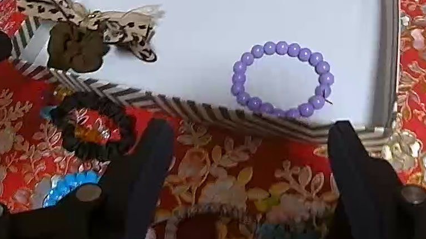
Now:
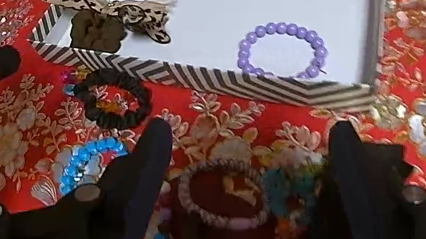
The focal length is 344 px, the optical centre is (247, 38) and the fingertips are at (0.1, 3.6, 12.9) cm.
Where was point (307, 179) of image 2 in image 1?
[309, 232]
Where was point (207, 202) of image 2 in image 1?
out of view
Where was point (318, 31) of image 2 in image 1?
[323, 53]
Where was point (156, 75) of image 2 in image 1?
[139, 102]
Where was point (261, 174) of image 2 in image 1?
[257, 222]
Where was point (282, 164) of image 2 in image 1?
[282, 218]
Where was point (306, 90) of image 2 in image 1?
[311, 131]
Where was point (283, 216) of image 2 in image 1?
out of view
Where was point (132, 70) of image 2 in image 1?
[113, 96]
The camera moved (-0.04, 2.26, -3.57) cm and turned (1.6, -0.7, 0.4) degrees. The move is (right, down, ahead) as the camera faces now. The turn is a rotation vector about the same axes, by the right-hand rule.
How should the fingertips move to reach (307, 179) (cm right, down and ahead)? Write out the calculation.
Same point in image 1: (309, 232)
Lens distortion: too large to triangulate
Estimated depth ~ 19.2 cm
Right of the camera ~ 3.6 cm
Down from the camera ~ 8.5 cm
From the fingertips = (right, down, depth) - fingertips = (3.6, 8.5, 19.2) - (0.1, 3.6, 12.9) = (3.5, 4.9, 6.3) cm
Between the fingers? no
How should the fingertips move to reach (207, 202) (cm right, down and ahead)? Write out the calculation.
Same point in image 1: out of view, so can't triangulate
Estimated depth ~ 18.8 cm
Right of the camera ~ -2.4 cm
Down from the camera ~ 9.8 cm
From the fingertips = (right, down, depth) - fingertips = (-2.4, 9.8, 18.8) - (0.1, 3.6, 12.9) = (-2.5, 6.2, 5.9) cm
Between the fingers? no
